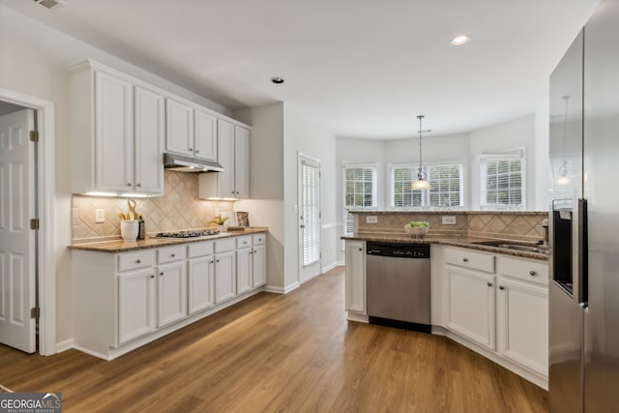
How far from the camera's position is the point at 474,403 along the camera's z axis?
1.94 meters

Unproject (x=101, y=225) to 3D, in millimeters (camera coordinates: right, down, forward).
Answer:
(-2024, 188, 2988)

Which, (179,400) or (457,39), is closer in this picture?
(179,400)

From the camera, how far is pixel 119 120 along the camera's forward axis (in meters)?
2.81

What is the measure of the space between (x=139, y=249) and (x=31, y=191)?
1.01 m

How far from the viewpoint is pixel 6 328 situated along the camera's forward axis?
2.73m

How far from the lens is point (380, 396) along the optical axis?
2023 millimetres

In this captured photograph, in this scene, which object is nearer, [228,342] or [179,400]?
[179,400]

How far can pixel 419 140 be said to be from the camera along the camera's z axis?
676cm

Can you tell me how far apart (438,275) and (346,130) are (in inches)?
152

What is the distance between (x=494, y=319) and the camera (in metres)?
2.39

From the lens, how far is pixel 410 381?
2.20m

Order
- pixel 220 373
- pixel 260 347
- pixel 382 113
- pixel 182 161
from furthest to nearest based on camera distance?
pixel 382 113 > pixel 182 161 > pixel 260 347 > pixel 220 373

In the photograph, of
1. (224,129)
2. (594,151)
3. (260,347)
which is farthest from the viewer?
(224,129)

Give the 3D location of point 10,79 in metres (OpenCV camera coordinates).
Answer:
(-2.31, -0.98, 2.38)

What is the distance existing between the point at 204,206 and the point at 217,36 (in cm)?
224

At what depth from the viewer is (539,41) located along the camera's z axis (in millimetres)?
2807

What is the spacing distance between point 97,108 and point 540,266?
363cm

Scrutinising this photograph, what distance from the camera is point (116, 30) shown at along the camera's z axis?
2607 mm

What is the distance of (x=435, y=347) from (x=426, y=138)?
5.06 metres

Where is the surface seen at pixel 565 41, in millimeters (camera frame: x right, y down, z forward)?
(2330, -1506, 2803)

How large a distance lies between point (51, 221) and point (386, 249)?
302cm

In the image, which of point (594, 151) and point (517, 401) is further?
point (517, 401)
